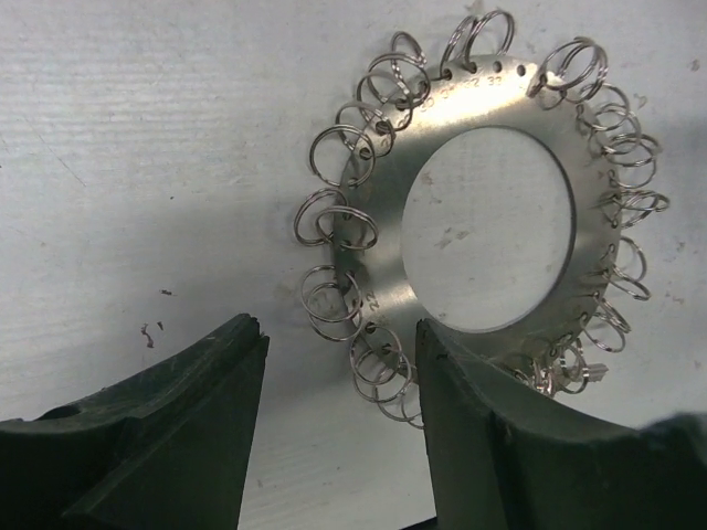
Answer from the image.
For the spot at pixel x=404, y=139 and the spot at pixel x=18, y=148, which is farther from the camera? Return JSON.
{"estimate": "spot at pixel x=404, y=139"}

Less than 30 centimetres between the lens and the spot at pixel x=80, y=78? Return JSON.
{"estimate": true}

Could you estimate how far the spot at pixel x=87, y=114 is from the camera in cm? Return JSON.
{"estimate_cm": 14.5}

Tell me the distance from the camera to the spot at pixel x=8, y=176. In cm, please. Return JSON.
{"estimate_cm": 14.0}

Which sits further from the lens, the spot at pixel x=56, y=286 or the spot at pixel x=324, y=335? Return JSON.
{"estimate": "spot at pixel x=324, y=335"}

